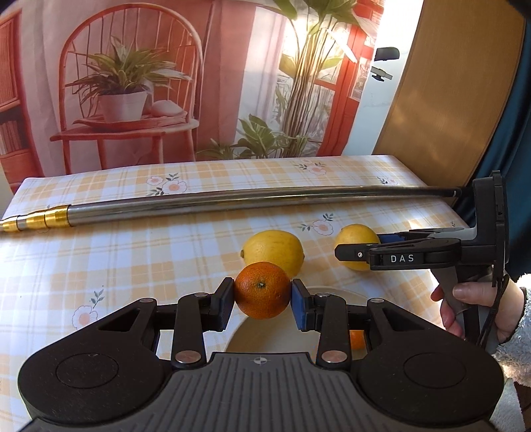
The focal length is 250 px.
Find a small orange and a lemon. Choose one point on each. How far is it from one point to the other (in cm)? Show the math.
Small orange: at (262, 287), depth: about 13.2 cm
Lemon: at (275, 246), depth: about 24.1 cm
Difference across the image: about 1.8 cm
Depth difference = 24.1 - 13.2 = 10.9 cm
Straight-line distance = sqrt(difference across the image^2 + depth difference^2) = sqrt(1.8^2 + 10.9^2) = 11.0 cm
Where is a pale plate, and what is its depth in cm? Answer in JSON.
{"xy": [275, 335], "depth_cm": 21.6}
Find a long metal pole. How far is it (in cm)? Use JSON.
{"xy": [61, 216], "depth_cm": 24.8}
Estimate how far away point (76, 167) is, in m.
0.607
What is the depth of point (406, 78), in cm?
50.2
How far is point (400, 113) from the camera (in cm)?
56.9
